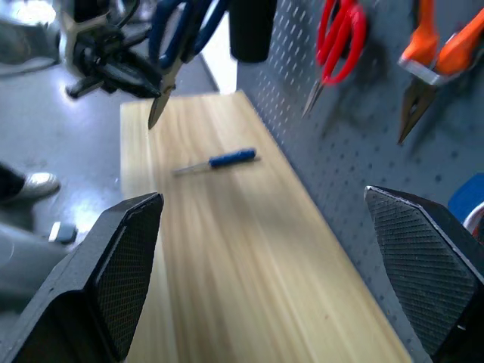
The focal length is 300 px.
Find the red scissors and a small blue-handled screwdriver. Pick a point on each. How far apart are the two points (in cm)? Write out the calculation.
Red scissors: at (349, 24), depth ≈ 27.2 cm
Small blue-handled screwdriver: at (243, 155), depth ≈ 54.1 cm
Gap in the image plane ≈ 13.6 cm
Depth gap = 54.1 − 27.2 = 26.9 cm
Distance = √(gap in the image plane² + depth gap²) = √(13.6² + 26.9²) = 30.1 cm
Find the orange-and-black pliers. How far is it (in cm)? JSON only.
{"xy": [432, 68], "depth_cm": 20.4}
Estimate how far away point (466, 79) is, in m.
0.201
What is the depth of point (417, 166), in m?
0.254
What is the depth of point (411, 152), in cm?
25.7
